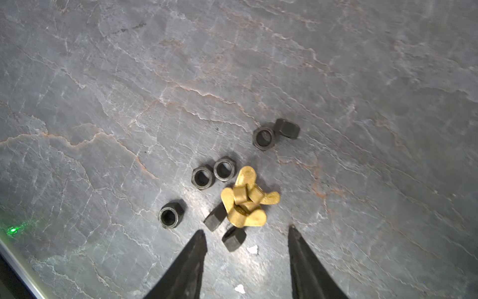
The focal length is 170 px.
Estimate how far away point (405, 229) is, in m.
0.158
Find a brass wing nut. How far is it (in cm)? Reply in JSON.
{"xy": [243, 198], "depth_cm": 15.3}
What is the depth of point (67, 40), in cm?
18.3
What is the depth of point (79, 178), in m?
0.185
